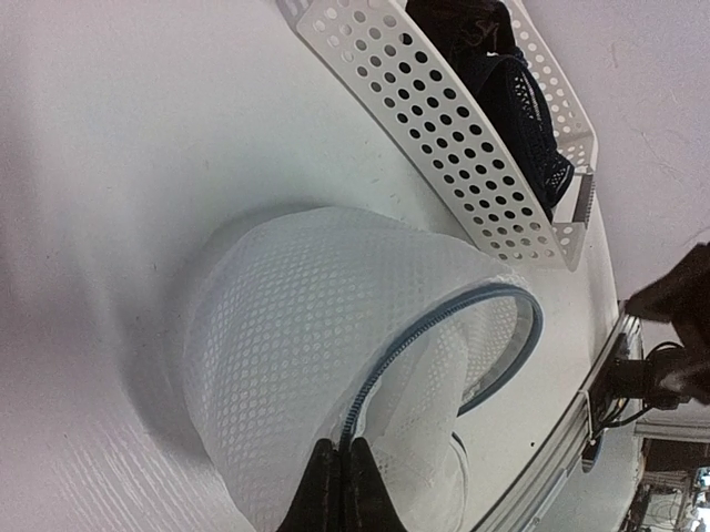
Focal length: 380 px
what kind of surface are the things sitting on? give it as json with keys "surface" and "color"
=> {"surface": "smooth tabletop", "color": "white"}
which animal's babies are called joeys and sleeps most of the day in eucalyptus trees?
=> the koala
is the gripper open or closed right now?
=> the gripper looks closed, with its tips together.
i need the depth for the spot near (513, 91)
Round it.
=> 21 cm
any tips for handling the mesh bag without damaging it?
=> pinch the rim gently, don't snag the mesh
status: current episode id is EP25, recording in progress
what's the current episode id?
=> the current episode id is EP25.
Quick one: depth of the spot at (107, 61)? Round it.
=> 17 cm
